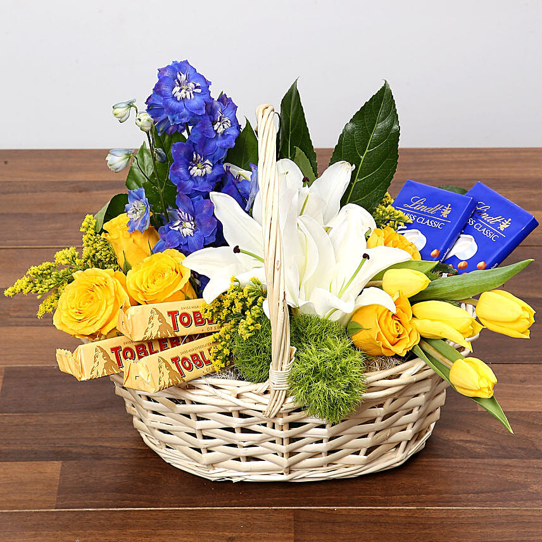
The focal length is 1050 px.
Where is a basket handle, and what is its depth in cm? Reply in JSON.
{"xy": [273, 258], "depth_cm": 100.3}
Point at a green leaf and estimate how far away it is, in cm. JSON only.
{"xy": [370, 149], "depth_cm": 122.0}
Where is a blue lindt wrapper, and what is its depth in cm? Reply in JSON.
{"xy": [490, 231], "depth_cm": 127.7}
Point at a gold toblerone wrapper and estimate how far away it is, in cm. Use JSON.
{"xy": [111, 355], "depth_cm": 110.8}
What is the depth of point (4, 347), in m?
1.363
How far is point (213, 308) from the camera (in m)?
1.109
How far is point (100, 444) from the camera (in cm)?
122.6
